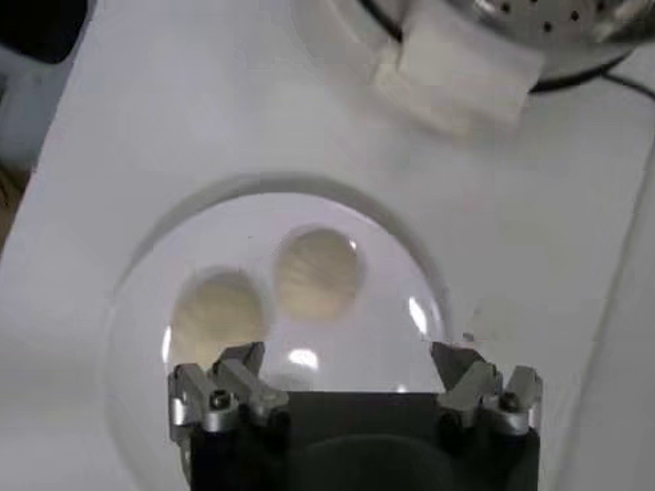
> Which is nearer to the camera, would you say: pixel column 359, row 447 or pixel column 68, row 338?
Pixel column 359, row 447, it seems.
> How much is the distance from pixel column 391, row 431 to pixel column 103, row 352 in inches? No need to be exact.
Around 13 inches, point to point.
> the depth at pixel column 391, row 431 in inches? No need to be exact.
Roughly 6 inches from the viewpoint.
> is pixel column 67, row 382 closer than 10 inches to the camera
Write 1 for yes and 0 for no.
0
> Compare the depth of pixel column 322, row 282 and pixel column 439, row 46. Which is farther?
Pixel column 322, row 282 is more distant.
